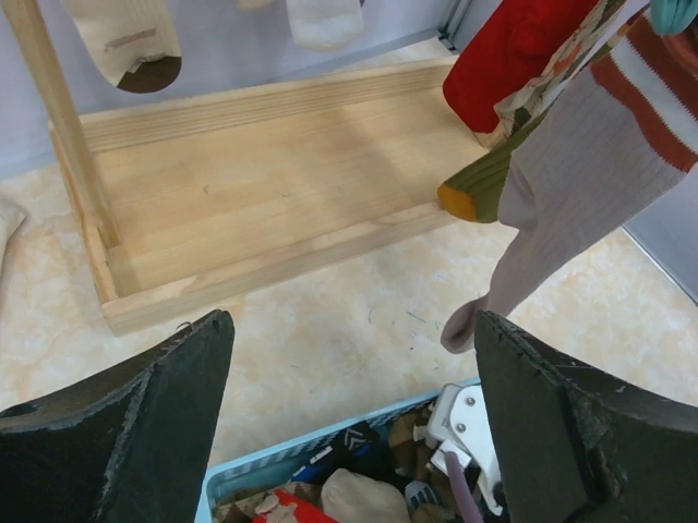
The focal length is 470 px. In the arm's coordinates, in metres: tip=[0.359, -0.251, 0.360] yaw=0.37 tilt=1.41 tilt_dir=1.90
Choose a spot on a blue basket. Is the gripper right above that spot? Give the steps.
Blue basket: pixel (268, 465)
Where the gripper would land: (282, 456)
Offset right in the image ≈ -0.009 m
Offset up in the image ≈ -0.004 m
Image right, in the arm's axes = (cos(yaw), sin(yaw)) = (cos(0.37), sin(0.37)) = (0.932, 0.362)
Image up, in the arm's axes = (-sin(yaw), cos(yaw)) = (-0.362, 0.932)
Move = offset right × image right + offset up × image up = -0.009 × (0.932, 0.362) + (-0.004) × (-0.362, 0.932) = (-0.007, -0.007) m
New position = tip + move = (0.359, -0.251) + (-0.007, -0.007) = (0.352, -0.258) m
Distance to move = √((-0.007)² + (-0.007)²) = 0.010 m
Lined up (within 0.02 m)? 0.010 < 0.02, so yes
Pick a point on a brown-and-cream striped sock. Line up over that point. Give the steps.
Brown-and-cream striped sock: pixel (661, 100)
Where the gripper would land: (282, 456)
Offset right in the image ≈ 0.130 m
Offset up in the image ≈ 0.102 m
Image right, in the arm's axes = (cos(yaw), sin(yaw)) = (cos(0.37), sin(0.37)) = (0.932, 0.362)
Image up, in the arm's axes = (-sin(yaw), cos(yaw)) = (-0.362, 0.932)
Move = offset right × image right + offset up × image up = 0.130 × (0.932, 0.362) + 0.102 × (-0.362, 0.932) = (0.084, 0.142) m
New position = tip + move = (0.359, -0.251) + (0.084, 0.142) = (0.443, -0.109) m
Distance to move = √(0.084² + 0.142²) = 0.165 m
Lined up before the move (within 0.02 m)? 0.165 ≥ 0.02, so no
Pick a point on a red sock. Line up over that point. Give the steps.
Red sock: pixel (506, 55)
Where the gripper would land: (282, 456)
Offset right in the image ≈ 0.172 m
Offset up in the image ≈ 0.335 m
Image right, in the arm's axes = (cos(yaw), sin(yaw)) = (cos(0.37), sin(0.37)) = (0.932, 0.362)
Image up, in the arm's axes = (-sin(yaw), cos(yaw)) = (-0.362, 0.932)
Move = offset right × image right + offset up × image up = 0.172 × (0.932, 0.362) + 0.335 × (-0.362, 0.932) = (0.039, 0.374) m
New position = tip + move = (0.359, -0.251) + (0.039, 0.374) = (0.398, 0.123) m
Distance to move = √(0.039² + 0.374²) = 0.376 m
Lined up before the move (within 0.02 m)? 0.376 ≥ 0.02, so no
